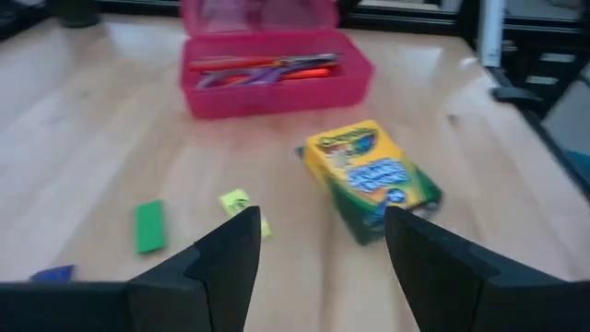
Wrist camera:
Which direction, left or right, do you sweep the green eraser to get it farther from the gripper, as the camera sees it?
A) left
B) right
A)
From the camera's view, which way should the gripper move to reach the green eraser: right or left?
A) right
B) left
B)
